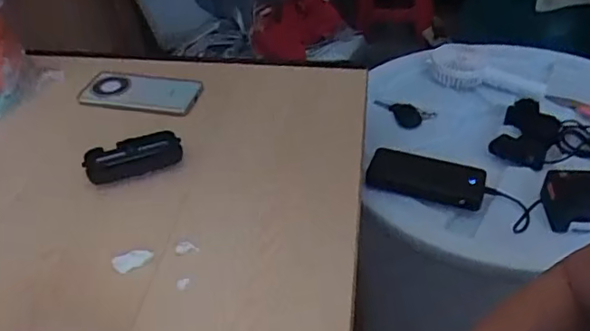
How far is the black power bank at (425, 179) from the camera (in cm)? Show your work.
Endpoints: (368, 166), (485, 191)
Physical size: about 16.7 cm
Size in pixels = sqrt((485 - 368)^2 + (191 - 166)^2) = 120 px
Focal length: about 540 px
Distance = focal length * physical size / size in pixels = 540 * 16.7 / 120 = 75.2 cm
